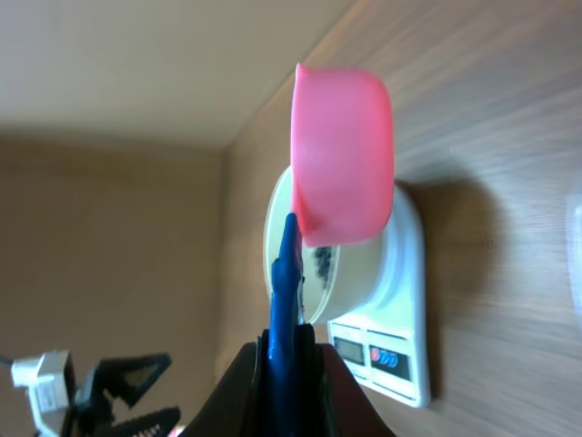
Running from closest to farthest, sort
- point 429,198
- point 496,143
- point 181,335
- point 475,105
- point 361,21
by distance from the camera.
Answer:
point 496,143 → point 475,105 → point 429,198 → point 361,21 → point 181,335

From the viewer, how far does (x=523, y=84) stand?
286mm

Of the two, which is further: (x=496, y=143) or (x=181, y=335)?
(x=181, y=335)

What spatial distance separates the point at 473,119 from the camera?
0.33 m

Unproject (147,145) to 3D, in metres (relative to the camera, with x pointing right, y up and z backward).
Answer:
(-0.395, 0.202, -1.079)

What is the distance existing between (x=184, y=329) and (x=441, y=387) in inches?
34.32

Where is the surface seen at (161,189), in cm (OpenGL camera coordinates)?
(-35.7, 7.9, -108.7)

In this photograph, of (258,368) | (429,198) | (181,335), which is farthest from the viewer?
(181,335)

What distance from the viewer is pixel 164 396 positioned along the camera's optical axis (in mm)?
1046

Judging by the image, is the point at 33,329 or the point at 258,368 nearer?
the point at 258,368

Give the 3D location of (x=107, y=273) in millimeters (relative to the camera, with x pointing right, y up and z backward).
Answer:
(-477, -143, -1018)

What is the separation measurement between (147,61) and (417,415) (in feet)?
2.20

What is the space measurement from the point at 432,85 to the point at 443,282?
0.605ft

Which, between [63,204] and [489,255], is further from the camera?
[63,204]

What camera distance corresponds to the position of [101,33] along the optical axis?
603 mm

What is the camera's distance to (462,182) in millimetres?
333

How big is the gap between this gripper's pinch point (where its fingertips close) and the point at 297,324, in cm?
1.5

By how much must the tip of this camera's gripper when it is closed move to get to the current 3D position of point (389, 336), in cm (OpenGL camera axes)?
(9.5, -7.8, -27.9)

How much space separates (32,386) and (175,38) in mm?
511

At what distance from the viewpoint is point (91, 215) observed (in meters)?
1.01

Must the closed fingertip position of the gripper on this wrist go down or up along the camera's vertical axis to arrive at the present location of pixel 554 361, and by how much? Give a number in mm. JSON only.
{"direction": "down", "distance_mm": 58}

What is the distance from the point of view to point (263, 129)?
32.98 inches

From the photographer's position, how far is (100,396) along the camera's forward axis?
1.372 feet

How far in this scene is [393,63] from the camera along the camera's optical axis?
43.0cm

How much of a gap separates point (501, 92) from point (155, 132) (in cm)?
88.8

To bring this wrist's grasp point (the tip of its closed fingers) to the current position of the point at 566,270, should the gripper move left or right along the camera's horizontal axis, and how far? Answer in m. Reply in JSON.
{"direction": "right", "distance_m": 0.177}

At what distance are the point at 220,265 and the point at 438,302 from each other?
0.85m
